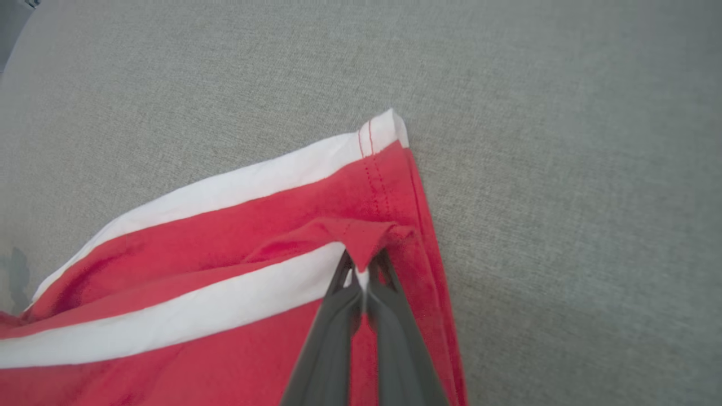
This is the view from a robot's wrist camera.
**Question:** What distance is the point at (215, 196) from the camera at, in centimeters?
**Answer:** approximately 15.7 centimeters

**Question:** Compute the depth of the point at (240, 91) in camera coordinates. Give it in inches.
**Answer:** approximately 6.9 inches

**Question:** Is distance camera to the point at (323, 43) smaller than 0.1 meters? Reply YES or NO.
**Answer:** NO

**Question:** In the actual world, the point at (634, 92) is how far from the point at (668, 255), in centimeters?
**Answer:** approximately 7.4 centimeters

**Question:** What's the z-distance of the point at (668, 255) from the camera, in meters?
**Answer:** approximately 0.104 meters

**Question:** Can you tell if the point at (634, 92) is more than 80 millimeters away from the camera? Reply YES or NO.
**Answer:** YES

